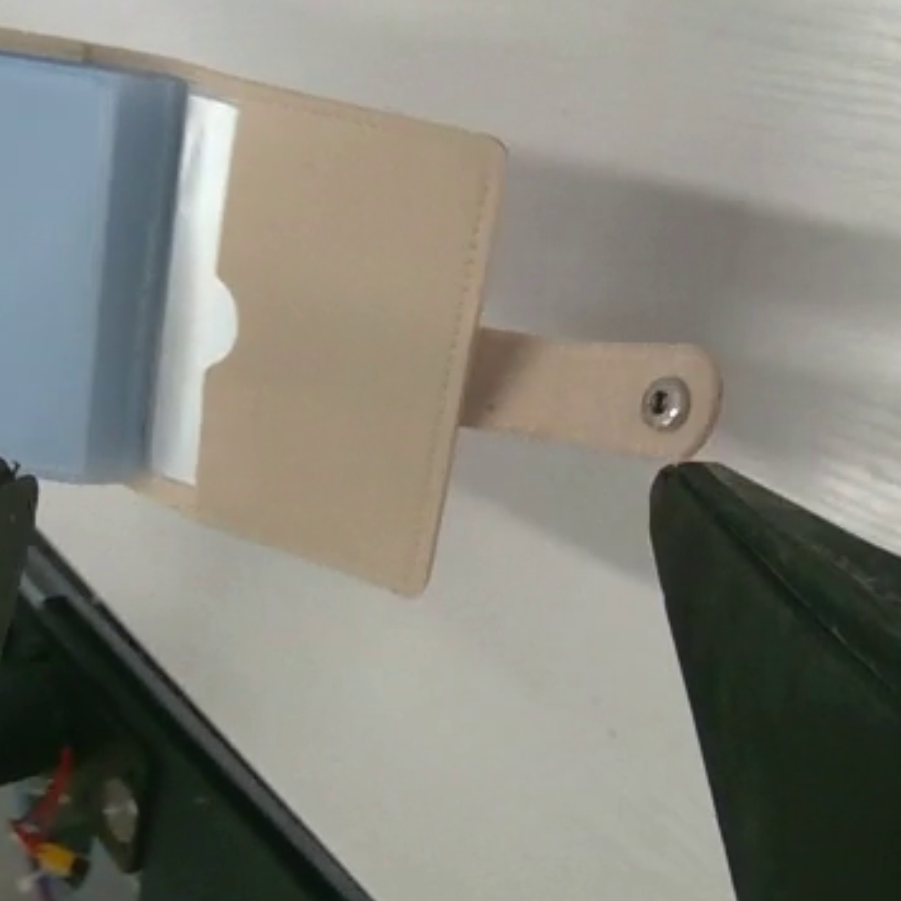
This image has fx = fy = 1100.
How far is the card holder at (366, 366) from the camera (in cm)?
24.1
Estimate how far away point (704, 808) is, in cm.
28.9
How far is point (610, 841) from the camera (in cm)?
31.5
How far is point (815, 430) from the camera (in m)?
0.261
